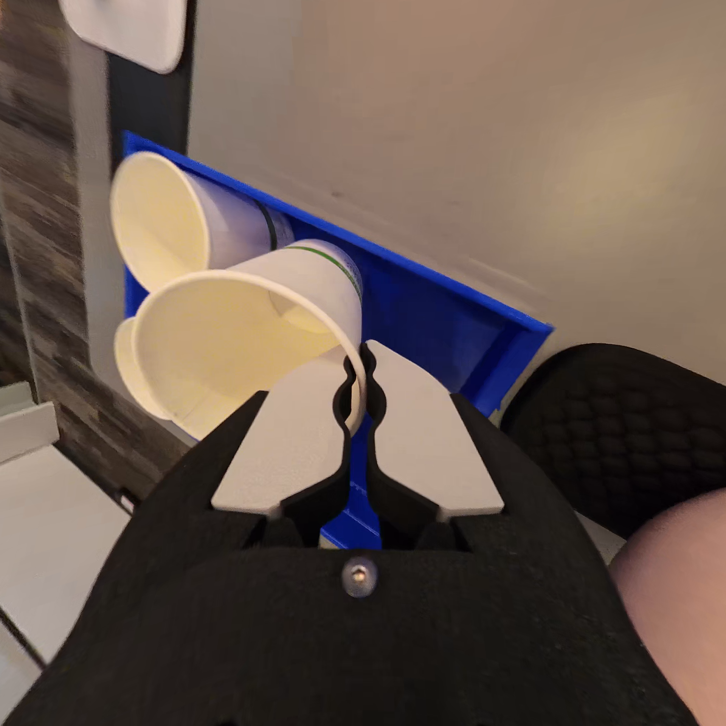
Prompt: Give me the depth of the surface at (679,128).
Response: 16.9 cm

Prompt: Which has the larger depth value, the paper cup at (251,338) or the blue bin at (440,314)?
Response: the blue bin

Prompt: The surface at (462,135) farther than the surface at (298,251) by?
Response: 5.9 cm

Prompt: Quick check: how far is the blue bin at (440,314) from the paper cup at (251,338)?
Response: 15.5 cm

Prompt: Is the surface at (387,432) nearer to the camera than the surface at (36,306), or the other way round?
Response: the surface at (387,432)

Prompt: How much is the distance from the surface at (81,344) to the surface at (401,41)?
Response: 254.3 cm

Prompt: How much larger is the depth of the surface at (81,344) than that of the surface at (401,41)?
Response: 175.3 cm

